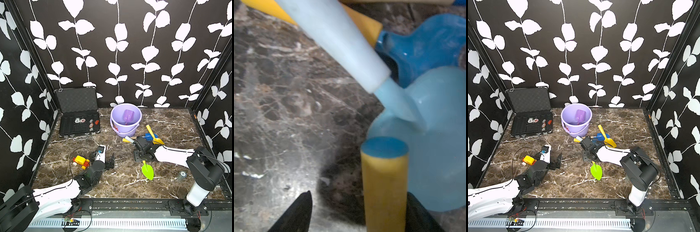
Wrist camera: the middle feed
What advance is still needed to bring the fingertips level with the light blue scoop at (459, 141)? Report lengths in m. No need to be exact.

Roughly 0.01 metres.

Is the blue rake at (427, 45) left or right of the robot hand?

Right.

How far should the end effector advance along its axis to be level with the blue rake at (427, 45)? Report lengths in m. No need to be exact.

Roughly 0.04 metres.

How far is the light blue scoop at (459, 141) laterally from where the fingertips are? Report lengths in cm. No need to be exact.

Right 6 centimetres.

